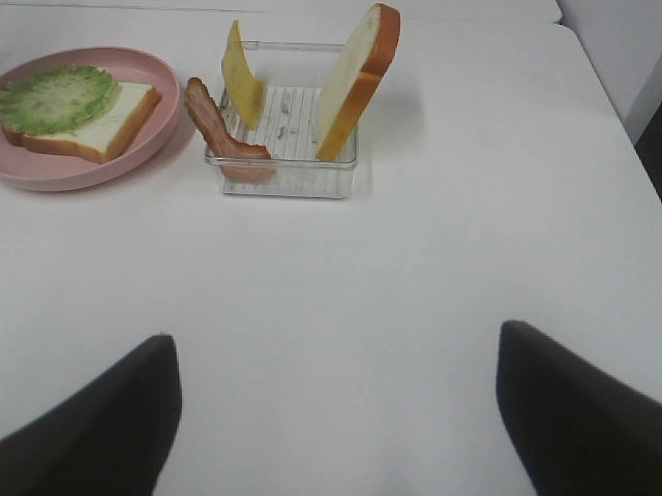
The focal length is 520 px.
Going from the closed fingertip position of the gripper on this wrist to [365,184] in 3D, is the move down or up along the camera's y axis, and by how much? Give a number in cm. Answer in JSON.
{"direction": "up", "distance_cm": 7.4}

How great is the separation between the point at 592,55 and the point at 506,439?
1.615 feet

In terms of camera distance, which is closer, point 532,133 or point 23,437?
point 23,437

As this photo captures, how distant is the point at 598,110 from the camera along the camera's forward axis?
0.565m

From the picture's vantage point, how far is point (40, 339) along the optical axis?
0.383 m

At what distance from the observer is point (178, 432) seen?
341 millimetres

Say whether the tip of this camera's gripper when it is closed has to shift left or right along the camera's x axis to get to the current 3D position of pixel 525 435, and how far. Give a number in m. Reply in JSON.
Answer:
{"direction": "right", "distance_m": 0.040}

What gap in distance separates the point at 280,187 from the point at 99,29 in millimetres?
377

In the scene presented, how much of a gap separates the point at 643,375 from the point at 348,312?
0.213m

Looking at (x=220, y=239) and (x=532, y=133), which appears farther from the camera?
(x=532, y=133)

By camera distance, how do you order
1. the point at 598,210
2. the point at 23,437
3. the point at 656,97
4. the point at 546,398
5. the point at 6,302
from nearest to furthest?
the point at 23,437 < the point at 546,398 < the point at 6,302 < the point at 598,210 < the point at 656,97

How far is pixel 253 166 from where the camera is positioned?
1.464 feet

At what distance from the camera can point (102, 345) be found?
38.0 cm

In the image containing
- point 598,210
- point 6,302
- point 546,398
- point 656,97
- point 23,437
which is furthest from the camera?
point 656,97

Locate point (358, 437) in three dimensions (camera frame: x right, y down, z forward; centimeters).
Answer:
(1.8, 13.6, 33.8)

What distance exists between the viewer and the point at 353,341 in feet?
1.256

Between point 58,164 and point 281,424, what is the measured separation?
332mm

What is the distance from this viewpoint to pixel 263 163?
0.446 m

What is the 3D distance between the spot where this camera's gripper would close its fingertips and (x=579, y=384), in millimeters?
53

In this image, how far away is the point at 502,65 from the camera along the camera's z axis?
617 millimetres

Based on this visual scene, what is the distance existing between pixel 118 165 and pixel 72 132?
2.73 inches

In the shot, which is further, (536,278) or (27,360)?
(536,278)

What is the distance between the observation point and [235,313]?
39.8 centimetres

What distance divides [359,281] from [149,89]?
311mm

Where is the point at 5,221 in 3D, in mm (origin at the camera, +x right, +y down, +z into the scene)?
(-284, -7, 456)

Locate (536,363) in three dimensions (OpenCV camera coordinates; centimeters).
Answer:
(3.9, 2.6, 10.0)

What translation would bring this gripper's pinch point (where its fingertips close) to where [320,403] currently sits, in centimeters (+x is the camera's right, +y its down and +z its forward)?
(-0.8, 8.8, 23.3)
